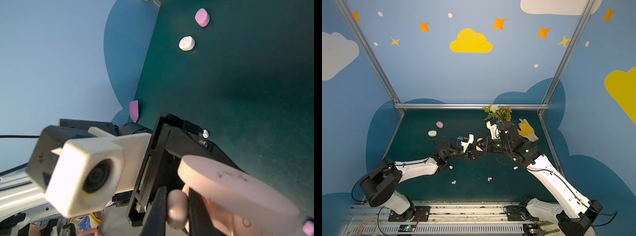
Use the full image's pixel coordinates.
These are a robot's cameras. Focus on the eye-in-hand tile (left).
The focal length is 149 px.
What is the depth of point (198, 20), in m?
0.504
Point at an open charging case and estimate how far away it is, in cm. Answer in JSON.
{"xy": [234, 188], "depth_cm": 6.6}
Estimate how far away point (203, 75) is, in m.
0.477
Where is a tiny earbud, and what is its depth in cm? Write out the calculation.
Location: (177, 212)
Edges: (167, 209), (187, 209)
Apparent size = 187 - 167 = 20 px
Actual size: about 1.0 cm
Depth = focal length * actual size / apparent size = 149 * 1.0 / 20 = 7.5 cm
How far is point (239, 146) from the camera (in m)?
0.358
